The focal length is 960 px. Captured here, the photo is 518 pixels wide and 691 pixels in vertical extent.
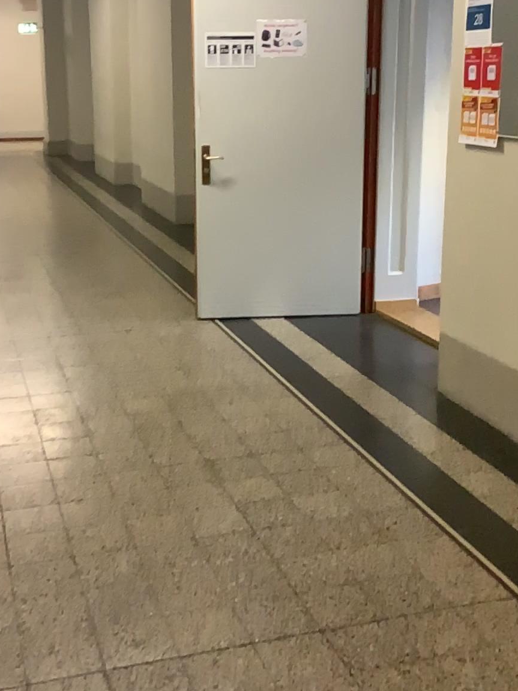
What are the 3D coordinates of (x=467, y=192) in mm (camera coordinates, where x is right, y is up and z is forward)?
(901, 660, 4138)

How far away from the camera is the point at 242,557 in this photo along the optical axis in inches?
123

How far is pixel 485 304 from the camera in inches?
164

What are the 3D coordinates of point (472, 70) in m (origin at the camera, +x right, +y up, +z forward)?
(0.88, 1.13, 3.92)

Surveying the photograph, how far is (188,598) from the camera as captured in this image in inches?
114

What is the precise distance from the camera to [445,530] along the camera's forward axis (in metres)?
3.31

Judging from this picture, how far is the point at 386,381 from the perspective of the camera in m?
4.72

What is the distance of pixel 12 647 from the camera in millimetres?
2627

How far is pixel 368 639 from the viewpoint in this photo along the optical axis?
270 cm

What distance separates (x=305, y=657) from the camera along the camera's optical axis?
262 cm

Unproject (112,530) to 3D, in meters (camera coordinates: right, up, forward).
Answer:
(-0.50, -0.62, 3.27)

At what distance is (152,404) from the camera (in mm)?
4453
